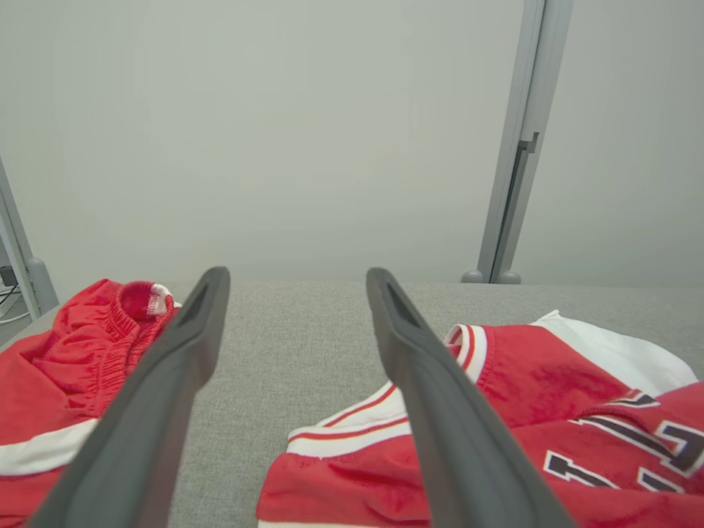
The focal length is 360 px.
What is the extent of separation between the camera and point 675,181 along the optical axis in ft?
2.19

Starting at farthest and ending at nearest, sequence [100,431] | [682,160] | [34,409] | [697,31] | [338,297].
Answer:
[682,160]
[697,31]
[338,297]
[34,409]
[100,431]

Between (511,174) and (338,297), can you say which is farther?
(511,174)

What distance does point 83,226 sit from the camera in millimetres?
713

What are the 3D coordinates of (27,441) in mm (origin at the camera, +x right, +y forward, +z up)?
(-183, 180, -102)

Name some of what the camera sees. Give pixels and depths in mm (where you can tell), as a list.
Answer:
- shorts (23,396): 197 mm
- garment (572,411)

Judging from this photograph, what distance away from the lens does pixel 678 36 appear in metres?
0.57

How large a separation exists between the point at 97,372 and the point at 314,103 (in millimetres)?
528

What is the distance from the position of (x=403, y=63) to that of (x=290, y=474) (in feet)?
1.97

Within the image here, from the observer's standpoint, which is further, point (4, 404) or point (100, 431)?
point (4, 404)

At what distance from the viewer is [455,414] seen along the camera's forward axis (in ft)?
0.22

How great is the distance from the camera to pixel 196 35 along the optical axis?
0.56 m

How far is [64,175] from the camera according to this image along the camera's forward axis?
26.00 inches

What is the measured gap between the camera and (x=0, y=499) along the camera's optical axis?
16.7 cm

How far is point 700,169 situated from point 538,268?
306 millimetres

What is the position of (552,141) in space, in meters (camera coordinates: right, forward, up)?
(0.340, 0.640, 0.208)

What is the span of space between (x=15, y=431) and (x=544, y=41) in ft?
2.54

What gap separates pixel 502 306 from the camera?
39.9 cm
